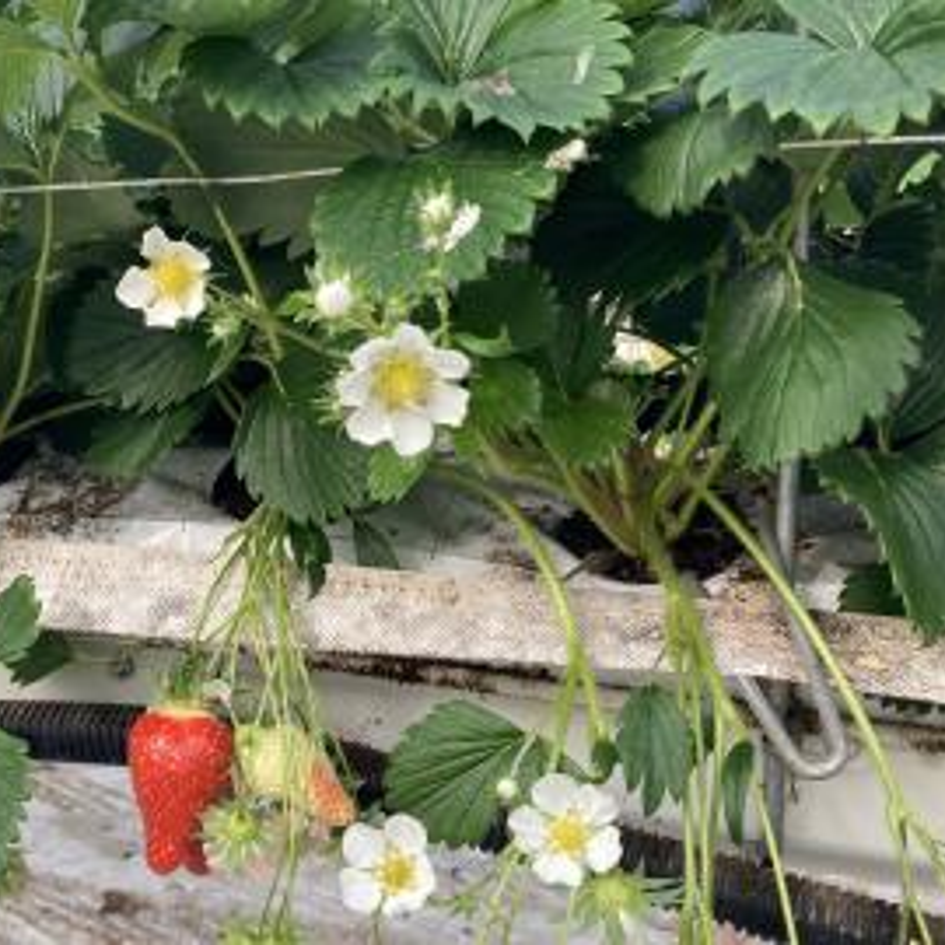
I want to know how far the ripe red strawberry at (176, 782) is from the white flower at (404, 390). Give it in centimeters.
15.2 cm.
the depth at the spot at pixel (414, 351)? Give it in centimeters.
58.5 cm.
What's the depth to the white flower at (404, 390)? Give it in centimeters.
59.6 cm.
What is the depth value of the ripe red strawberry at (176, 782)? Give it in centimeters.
68.1 cm.
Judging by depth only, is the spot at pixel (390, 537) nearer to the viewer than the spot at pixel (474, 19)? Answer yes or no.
No.
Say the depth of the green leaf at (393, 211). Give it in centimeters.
61.1 cm.
